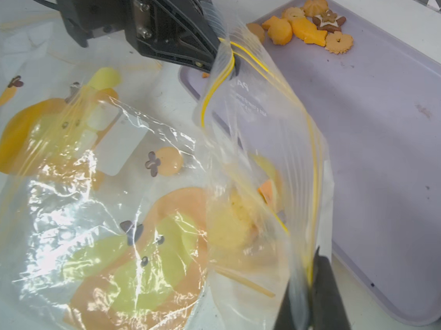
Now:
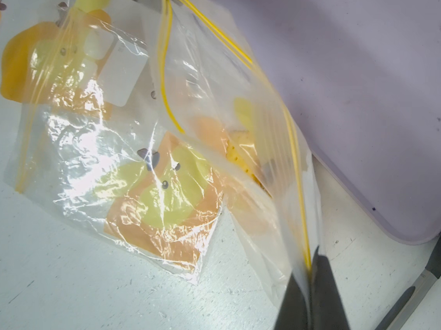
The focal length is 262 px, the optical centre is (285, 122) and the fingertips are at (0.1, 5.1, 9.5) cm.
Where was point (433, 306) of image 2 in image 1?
out of view
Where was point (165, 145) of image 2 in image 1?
[151, 217]
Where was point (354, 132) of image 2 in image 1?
[347, 203]
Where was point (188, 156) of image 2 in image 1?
[173, 229]
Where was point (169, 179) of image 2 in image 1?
[149, 255]
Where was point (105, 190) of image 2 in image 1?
[75, 268]
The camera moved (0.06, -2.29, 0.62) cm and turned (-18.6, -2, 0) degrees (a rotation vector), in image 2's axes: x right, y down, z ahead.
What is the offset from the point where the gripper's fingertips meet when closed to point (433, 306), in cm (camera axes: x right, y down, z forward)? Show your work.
Match in image 1: out of view, so can't triangulate
Estimated depth: about 22.3 cm
Right of the camera: about 12.5 cm
Down from the camera: about 14.6 cm
From the fingertips = (right, down, depth) - fingertips = (12.5, 14.6, 22.3) - (0.1, 5.1, 9.5) = (12.4, 9.5, 12.8) cm
Between the fingers? no
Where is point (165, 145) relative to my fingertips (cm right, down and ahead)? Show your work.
Match in image 1: (151, 217)
Lens distortion: small, but non-square pixels can throw off triangulation
Estimated depth: about 26.2 cm
Right of the camera = (x - centre x) * depth / focal length = (165 - 285) * 26.2 / 262 = -12.0 cm
Down from the camera = (y - centre y) * depth / focal length = (145 - 122) * 26.2 / 262 = 2.3 cm
From the fingertips = (right, down, depth) - fingertips = (-12.0, 2.3, 26.2) - (0.1, 5.1, 9.5) = (-12.1, -2.8, 16.7) cm
Between the fingers? no
